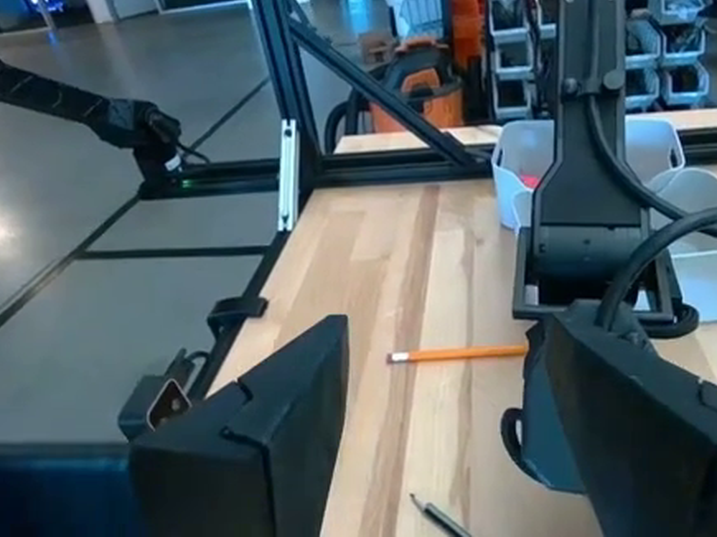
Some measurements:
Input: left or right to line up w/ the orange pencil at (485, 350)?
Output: Right.
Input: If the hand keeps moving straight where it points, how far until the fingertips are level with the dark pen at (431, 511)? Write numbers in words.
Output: Seven inches.
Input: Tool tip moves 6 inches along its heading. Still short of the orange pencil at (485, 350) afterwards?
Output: Yes.
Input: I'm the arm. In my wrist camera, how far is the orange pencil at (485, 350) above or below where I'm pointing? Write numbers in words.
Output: Eight inches down.
